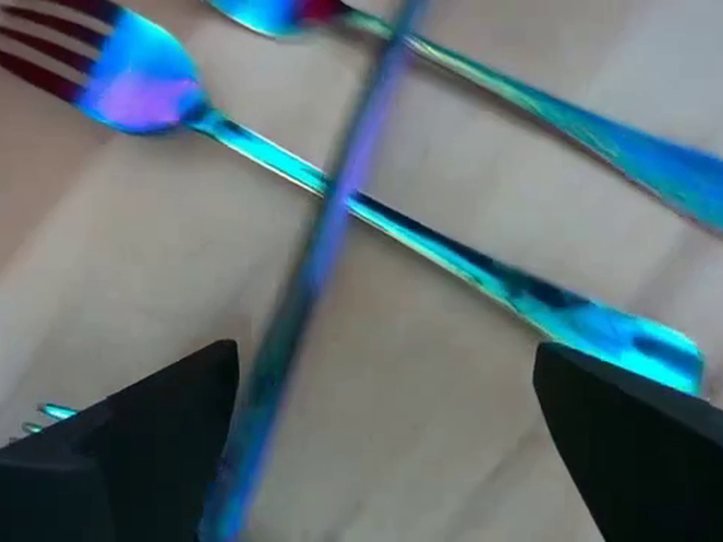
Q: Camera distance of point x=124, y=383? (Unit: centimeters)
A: 12.2
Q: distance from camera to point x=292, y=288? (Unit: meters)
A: 0.124
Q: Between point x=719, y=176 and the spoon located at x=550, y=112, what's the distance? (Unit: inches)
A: 1.8
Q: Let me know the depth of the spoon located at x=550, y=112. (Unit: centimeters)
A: 12.7
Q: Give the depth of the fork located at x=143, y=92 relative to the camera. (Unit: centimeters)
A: 11.5
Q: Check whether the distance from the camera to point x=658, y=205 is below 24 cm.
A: yes
